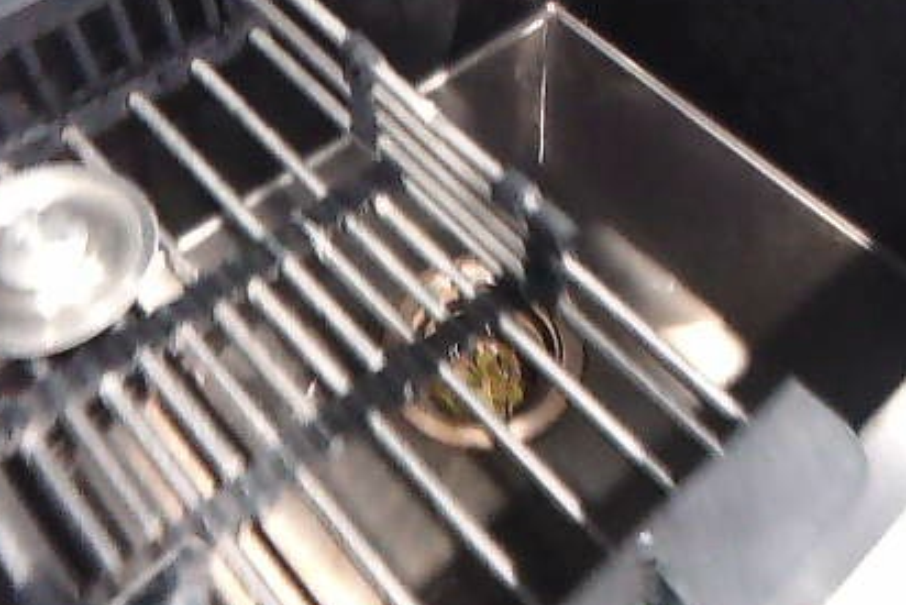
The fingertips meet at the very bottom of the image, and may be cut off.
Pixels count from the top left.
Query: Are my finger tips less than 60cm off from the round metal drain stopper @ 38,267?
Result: yes
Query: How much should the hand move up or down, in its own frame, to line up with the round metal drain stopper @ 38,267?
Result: 13.3cm down
